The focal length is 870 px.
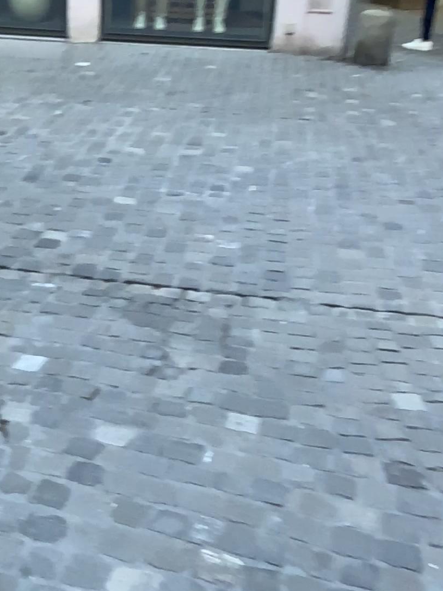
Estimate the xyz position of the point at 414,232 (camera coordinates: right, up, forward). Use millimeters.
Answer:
(864, 284, 3990)

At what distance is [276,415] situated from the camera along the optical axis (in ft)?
8.09

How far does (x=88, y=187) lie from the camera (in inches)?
165

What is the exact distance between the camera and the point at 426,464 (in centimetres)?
231

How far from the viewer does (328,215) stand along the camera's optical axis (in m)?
4.10

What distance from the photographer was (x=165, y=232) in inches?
147

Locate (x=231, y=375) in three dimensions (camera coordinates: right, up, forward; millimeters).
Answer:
(29, -242, 2660)

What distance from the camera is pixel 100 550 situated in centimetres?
188

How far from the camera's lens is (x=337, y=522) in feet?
6.74

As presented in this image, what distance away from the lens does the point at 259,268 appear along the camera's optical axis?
3466 millimetres

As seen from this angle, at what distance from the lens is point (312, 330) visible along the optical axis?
9.86 ft

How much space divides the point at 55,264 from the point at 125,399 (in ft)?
3.35

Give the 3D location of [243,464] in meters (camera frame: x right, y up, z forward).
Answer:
(0.06, -0.43, 2.23)
